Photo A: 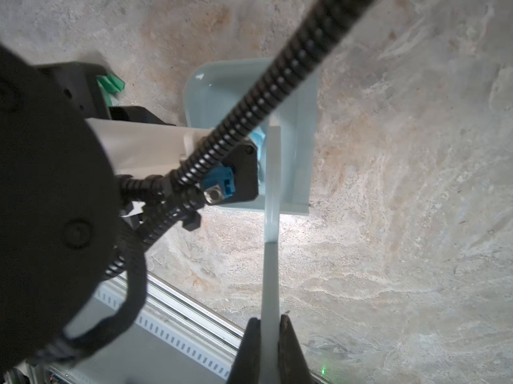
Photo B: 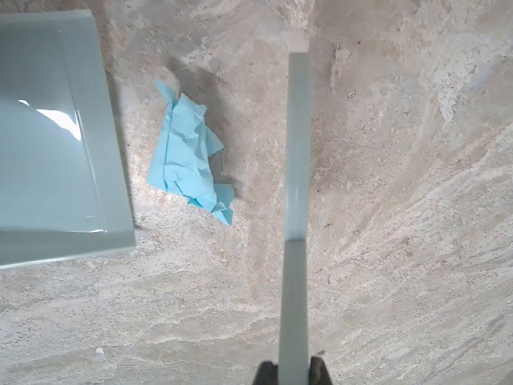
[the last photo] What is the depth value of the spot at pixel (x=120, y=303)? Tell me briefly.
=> It's 10.3 inches away.
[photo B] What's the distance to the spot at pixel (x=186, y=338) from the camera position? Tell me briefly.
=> Roughly 11.2 inches from the viewpoint.
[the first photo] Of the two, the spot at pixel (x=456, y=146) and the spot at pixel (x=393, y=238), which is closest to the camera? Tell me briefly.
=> The spot at pixel (x=456, y=146).
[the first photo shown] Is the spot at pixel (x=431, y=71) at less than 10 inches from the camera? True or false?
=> true
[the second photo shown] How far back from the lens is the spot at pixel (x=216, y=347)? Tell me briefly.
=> The depth is 11.5 inches.
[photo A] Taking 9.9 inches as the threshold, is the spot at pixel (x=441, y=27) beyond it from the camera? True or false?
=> false
